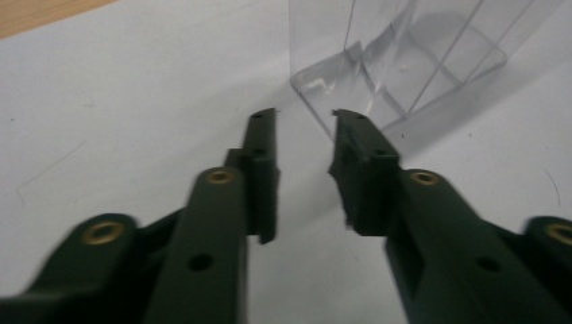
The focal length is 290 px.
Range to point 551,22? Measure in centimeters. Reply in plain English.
18.9 centimetres from the camera.
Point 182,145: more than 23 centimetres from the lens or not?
No
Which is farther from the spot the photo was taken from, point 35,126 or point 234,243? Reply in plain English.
The farther one is point 35,126.
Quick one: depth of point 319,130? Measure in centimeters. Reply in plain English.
15.7 centimetres or so.
